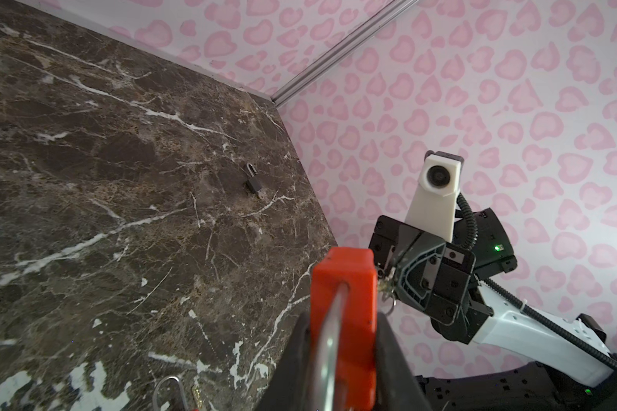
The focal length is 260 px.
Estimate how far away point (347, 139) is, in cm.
82.2
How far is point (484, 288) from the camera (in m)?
0.330
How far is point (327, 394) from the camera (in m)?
0.061
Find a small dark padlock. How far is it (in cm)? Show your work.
Position in the image: (253, 183)
Opposite edges: (246, 164), (257, 193)
Apparent size = sqrt((257 - 246)^2 + (193 - 164)^2) = 31 px
Physical size ≈ 6.3 cm
Depth = focal length * physical size / apparent size = 260 * 6.3 / 31 = 52.8 cm
